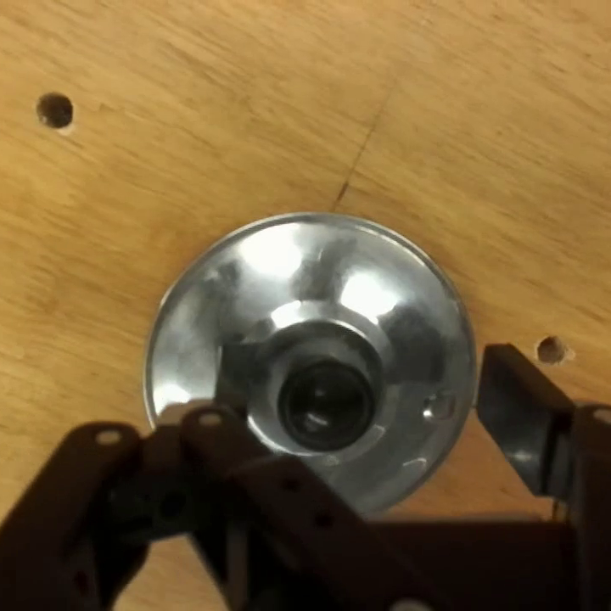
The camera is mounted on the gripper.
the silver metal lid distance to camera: 16 cm.
